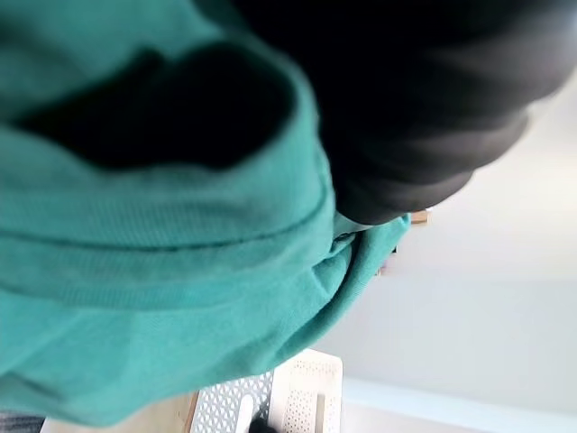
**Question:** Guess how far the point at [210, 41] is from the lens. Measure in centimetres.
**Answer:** Approx. 8.3 centimetres.

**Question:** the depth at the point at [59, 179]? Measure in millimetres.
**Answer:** Approx. 75 millimetres.

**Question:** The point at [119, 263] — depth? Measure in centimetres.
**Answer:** Approx. 8.2 centimetres.

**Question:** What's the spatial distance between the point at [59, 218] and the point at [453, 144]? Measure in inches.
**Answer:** Approx. 4.8 inches.

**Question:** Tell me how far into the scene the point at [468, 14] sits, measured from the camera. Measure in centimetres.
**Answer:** Approx. 7.1 centimetres.

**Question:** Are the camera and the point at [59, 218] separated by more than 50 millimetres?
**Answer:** Yes.

